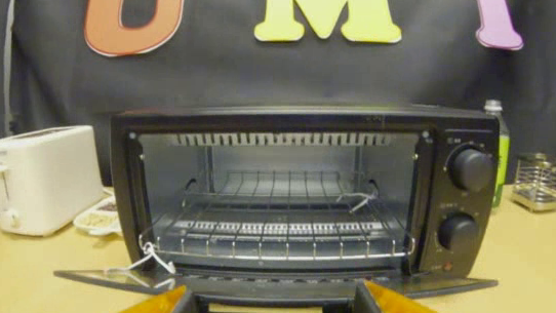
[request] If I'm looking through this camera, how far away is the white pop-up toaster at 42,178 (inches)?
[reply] about 15.6 in
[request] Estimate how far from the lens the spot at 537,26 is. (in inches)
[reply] about 26.5 in
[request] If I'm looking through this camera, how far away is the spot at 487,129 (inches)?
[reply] about 9.1 in
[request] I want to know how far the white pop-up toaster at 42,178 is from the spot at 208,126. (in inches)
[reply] about 12.8 in
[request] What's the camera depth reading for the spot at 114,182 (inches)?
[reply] about 10.5 in
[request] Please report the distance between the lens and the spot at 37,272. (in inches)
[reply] about 12.3 in
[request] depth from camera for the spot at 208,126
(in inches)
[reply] about 9.8 in
